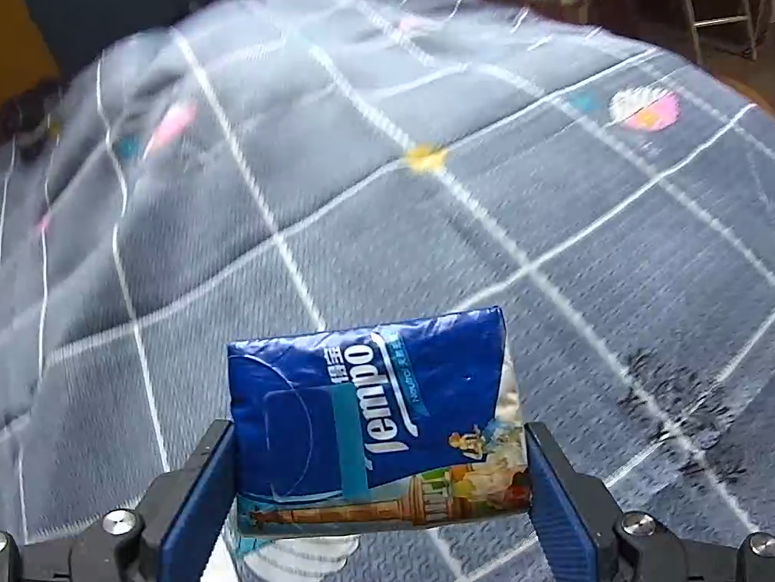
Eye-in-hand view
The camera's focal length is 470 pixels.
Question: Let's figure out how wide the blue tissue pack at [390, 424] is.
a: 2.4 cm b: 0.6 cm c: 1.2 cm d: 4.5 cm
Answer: d

